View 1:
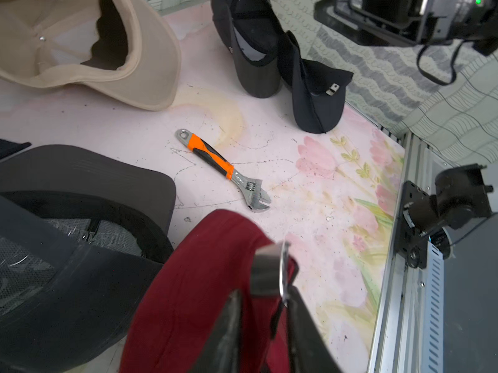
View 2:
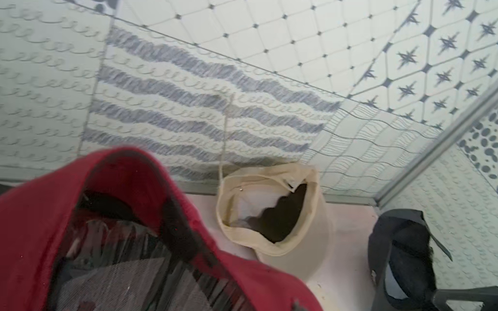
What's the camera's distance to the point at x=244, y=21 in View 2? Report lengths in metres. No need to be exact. 0.45 m
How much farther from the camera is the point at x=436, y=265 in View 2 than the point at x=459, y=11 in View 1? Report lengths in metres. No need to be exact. 0.64 m
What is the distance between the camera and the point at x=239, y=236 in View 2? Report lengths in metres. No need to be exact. 0.54 m
